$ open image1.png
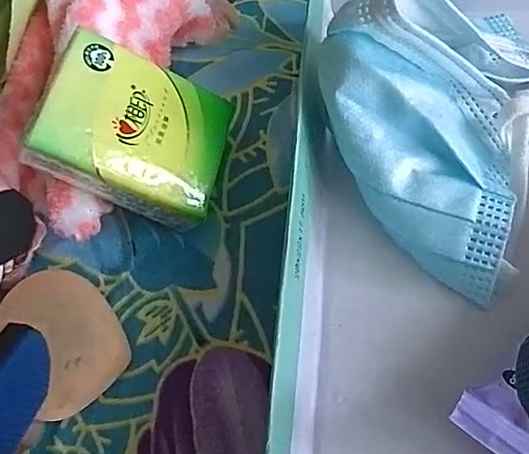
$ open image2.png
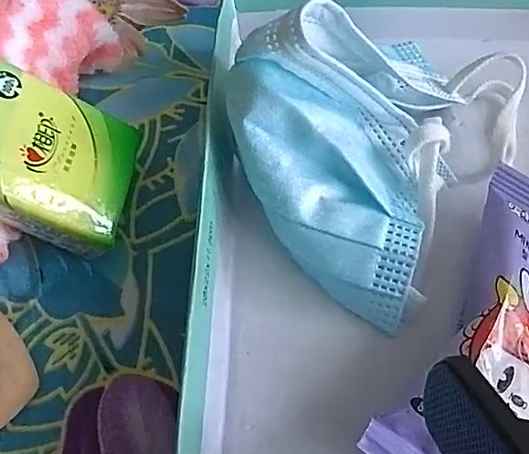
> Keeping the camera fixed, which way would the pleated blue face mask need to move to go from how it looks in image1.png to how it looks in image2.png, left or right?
Left
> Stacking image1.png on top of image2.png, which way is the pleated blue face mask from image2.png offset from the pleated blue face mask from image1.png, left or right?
Left
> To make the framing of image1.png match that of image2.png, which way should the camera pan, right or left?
Right
